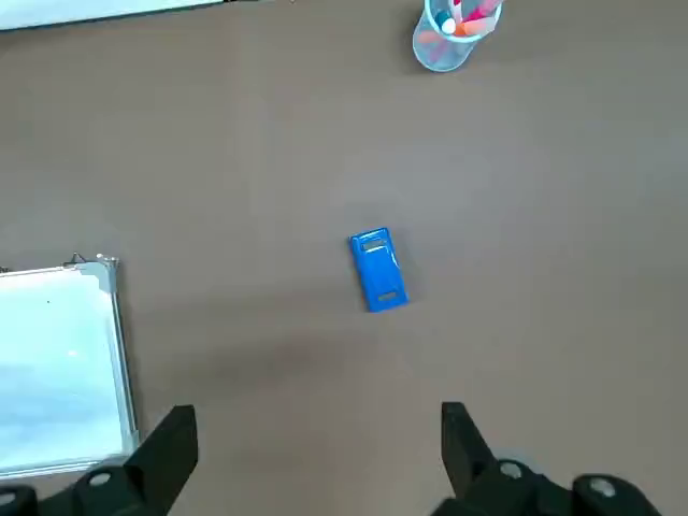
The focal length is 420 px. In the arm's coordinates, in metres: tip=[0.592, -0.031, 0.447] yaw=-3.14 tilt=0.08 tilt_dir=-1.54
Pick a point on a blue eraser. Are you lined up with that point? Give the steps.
Blue eraser: at (377, 269)
Going straight down, the gripper lands at: (341, 287)
Error right in the image ~ 0.049 m
Error up in the image ~ 0.028 m
Image right, in the arm's axes = (cos(yaw), sin(yaw)) = (cos(-3.14), sin(-3.14)) = (-1.000, -0.002)
Image up, in the arm's axes = (-sin(yaw), cos(yaw)) = (0.002, -1.000)
Move = error right * image right + error up * image up = 0.049 * (-1.000, -0.002) + 0.028 * (0.002, -1.000) = (-0.049, -0.028) m
Target = tip + move = (0.592, -0.031) + (-0.049, -0.028) = (0.543, -0.059) m
Length of the move = sqrt((-0.049)**2 + (-0.028)**2) = 0.056 m
Lined up (within 0.02 m)? 0.056 >= 0.02, so no
